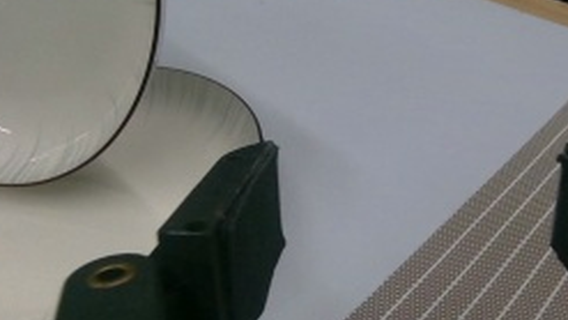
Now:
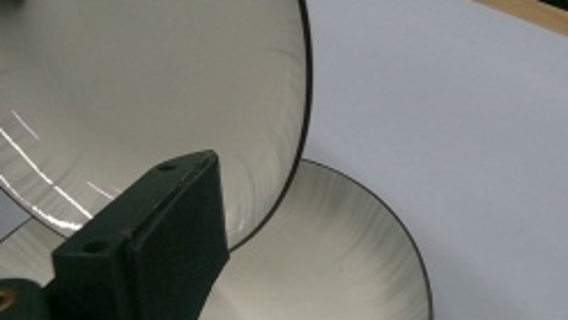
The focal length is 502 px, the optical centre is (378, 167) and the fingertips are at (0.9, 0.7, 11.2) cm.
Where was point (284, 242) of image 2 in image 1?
[158, 137]
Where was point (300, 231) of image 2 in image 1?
[173, 126]
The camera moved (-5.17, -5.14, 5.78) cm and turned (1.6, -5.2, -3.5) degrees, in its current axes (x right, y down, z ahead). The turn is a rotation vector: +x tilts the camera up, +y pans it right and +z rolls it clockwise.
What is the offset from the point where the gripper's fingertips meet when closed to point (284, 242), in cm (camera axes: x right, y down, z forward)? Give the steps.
In image 1: (158, 137)
Lens distortion: small
With the camera's turn undone = (158, 137) rotated by (-1.6, 5.2, 3.5) degrees = (212, 140)
Disparity in y = 140 - 242 = -102 px
Pixels from centre = 140 - 167 = -27 px
Depth = (focal length * move down - pixels from centre * move ahead) / disparity = (502 * (-5.14) - (-27) * 5.78) / (-102) = (-2580.28 - (-156.06)) / (-102) = -2424.22 / (-102) = 23.8 cm
Right of the camera = (x - centre x) * depth / focal length = (284 - 378) * 23.8 / 502 = -4.5 cm
Down from the camera = (y - centre y) * depth / focal length = (242 - 167) * 23.8 / 502 = 3.6 cm
Offset = (right, down, depth) - fingertips = (-4.5, 3.6, 23.8) - (0.9, 0.7, 11.2) = (-5.4, 2.9, 12.6) cm
Would the fingertips close on that exact spot? no
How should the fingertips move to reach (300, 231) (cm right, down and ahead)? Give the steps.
In image 1: (173, 126)
Lens distortion: small
With the camera's turn undone = (173, 126) rotated by (-1.6, 5.2, 3.5) degrees = (227, 131)
Disparity in y = 131 - 231 = -100 px
Pixels from centre = 131 - 167 = -36 px
Depth = (focal length * move down - pixels from centre * move ahead) / disparity = (502 * (-5.14) - (-36) * 5.78) / (-100) = (-2580.28 - (-208.08)) / (-100) = -2372.2 / (-100) = 23.7 cm
Right of the camera = (x - centre x) * depth / focal length = (300 - 378) * 23.7 / 502 = -3.7 cm
Down from the camera = (y - centre y) * depth / focal length = (231 - 167) * 23.7 / 502 = 3.0 cm
Offset = (right, down, depth) - fingertips = (-3.7, 3.0, 23.7) - (0.9, 0.7, 11.2) = (-4.6, 2.3, 12.5) cm
Would the fingertips close on that exact spot? no
